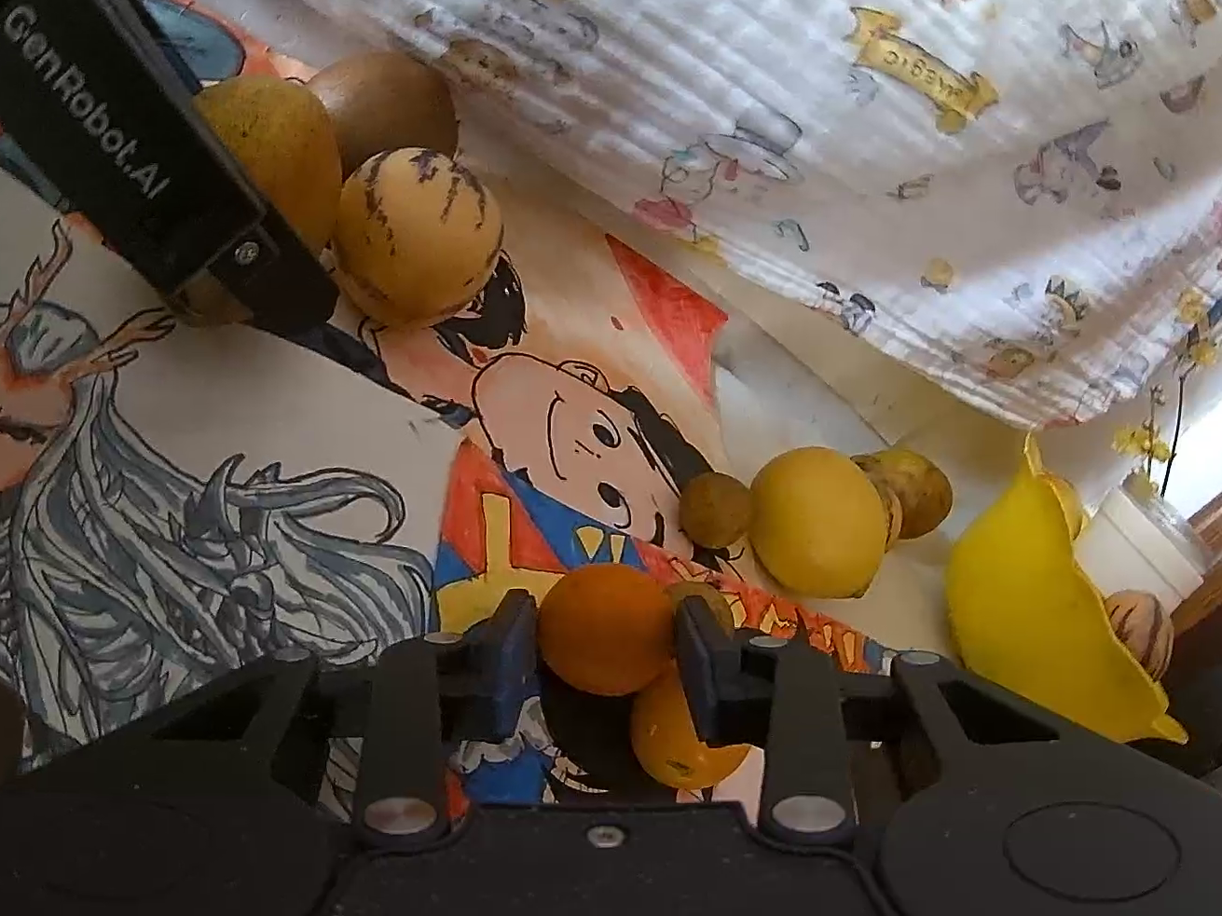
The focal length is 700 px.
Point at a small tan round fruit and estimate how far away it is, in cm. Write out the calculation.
Position in the image: (714, 500)
Edges: (715, 472), (715, 549)
Span in the image = 549 − 472 = 77 px
Real span ≈ 2.7 cm
Depth = focal length × real span ÷ span in the image = 700 × 2.7 ÷ 77 = 24.5 cm
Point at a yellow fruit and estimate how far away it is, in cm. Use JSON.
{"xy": [817, 534], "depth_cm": 25.2}
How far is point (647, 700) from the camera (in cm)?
16.3
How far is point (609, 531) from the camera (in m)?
0.220
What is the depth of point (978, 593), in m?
0.347
